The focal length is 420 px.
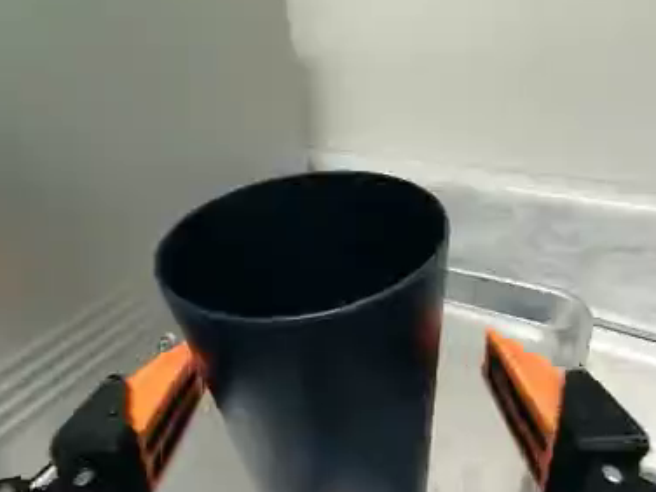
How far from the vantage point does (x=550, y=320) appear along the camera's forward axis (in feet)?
1.00

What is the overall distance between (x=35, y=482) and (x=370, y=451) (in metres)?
0.20

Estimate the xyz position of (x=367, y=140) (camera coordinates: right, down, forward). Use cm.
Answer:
(3.8, -10.1, 40.1)

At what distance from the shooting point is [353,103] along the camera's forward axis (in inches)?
15.43

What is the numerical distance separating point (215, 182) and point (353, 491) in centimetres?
20.0

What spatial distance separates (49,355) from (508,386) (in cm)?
21.3

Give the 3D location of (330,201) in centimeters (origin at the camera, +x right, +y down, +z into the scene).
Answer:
(0.1, -1.8, 16.6)

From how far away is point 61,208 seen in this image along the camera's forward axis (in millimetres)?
200

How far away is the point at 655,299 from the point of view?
29.7 centimetres

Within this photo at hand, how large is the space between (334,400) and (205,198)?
191 millimetres

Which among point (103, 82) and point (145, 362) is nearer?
point (103, 82)

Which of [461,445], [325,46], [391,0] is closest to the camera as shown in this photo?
[461,445]

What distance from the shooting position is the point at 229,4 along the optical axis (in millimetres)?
259

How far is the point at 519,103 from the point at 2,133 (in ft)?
1.05

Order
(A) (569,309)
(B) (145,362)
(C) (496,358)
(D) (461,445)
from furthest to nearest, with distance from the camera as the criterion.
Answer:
1. (A) (569,309)
2. (B) (145,362)
3. (D) (461,445)
4. (C) (496,358)

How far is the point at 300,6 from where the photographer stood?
1.228 ft

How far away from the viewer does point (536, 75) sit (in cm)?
30.2

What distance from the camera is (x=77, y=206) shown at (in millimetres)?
206

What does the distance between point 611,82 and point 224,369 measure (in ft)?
1.03

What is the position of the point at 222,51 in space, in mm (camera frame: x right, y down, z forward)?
(-64, -118, 259)

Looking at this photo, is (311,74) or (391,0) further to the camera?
(311,74)

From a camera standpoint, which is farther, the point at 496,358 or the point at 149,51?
the point at 149,51

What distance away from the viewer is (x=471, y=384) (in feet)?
0.89
